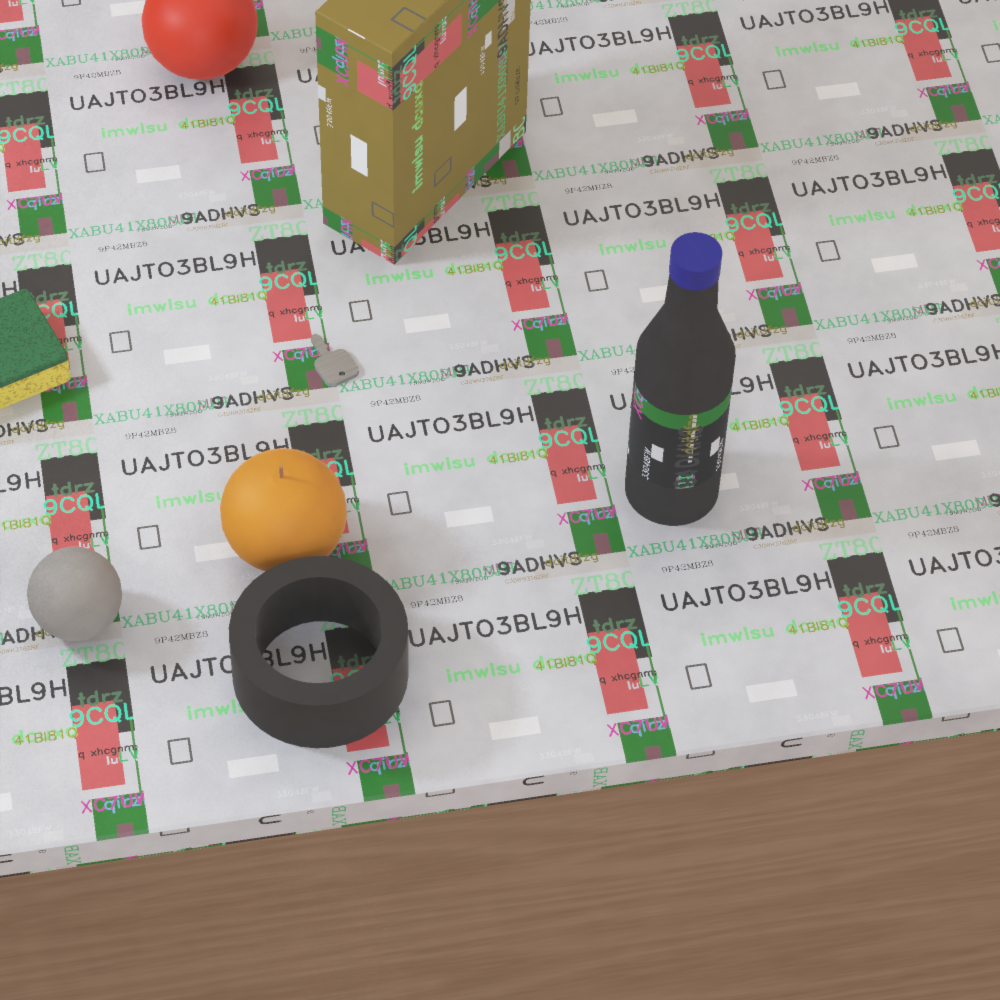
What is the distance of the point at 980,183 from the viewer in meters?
2.219

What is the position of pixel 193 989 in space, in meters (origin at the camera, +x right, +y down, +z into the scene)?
(-0.264, 0.421, 2.794)

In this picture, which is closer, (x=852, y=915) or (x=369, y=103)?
(x=369, y=103)

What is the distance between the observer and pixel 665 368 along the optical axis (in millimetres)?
1929

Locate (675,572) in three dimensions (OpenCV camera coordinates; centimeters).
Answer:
(10.9, 4.5, 202.5)

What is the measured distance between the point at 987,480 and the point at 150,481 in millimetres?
533

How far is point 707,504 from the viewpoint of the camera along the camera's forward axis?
204.2 cm

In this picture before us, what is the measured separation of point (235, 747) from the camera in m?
1.944

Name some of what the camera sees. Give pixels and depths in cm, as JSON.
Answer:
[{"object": "bottle", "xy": [681, 392], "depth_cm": 193.5}]

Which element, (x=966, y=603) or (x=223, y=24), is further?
(x=223, y=24)

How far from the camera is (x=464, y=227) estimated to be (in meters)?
2.187

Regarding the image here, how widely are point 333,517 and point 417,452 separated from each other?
11.5 centimetres

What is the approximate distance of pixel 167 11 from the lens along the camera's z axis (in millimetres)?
2209

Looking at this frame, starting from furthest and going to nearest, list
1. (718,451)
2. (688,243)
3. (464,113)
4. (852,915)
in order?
(852,915) → (464,113) → (718,451) → (688,243)

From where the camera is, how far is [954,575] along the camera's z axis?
2028 mm

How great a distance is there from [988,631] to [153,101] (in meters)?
0.694

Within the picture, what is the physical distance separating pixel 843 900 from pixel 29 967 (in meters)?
0.713

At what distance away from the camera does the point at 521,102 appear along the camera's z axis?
7.239ft
